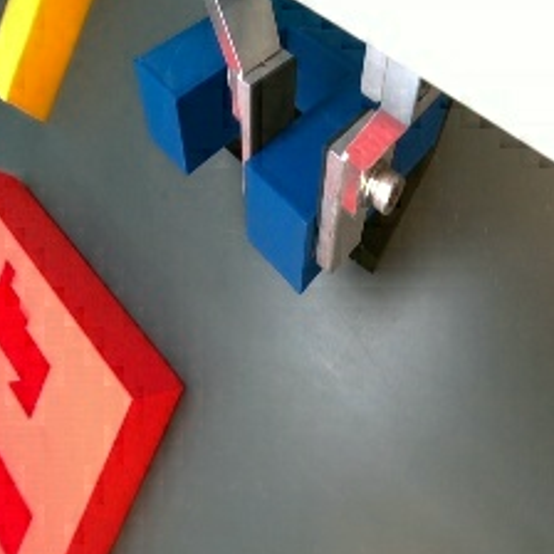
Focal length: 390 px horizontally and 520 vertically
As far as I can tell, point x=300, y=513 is 0.23m from the camera.
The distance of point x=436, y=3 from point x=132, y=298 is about 0.27m.
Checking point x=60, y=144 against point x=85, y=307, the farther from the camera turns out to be point x=60, y=144.
